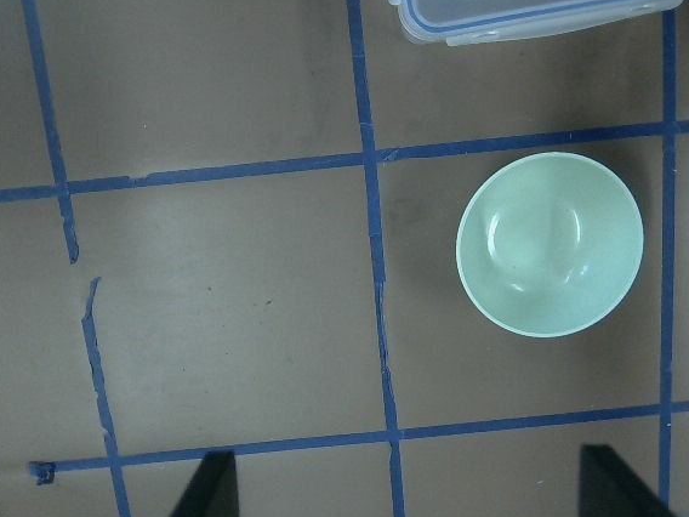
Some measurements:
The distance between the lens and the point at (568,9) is 352 mm.
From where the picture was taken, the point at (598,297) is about 422 mm away.
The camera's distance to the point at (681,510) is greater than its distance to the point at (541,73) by 73 mm.
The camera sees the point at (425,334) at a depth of 476 mm.
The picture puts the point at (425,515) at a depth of 510 mm.
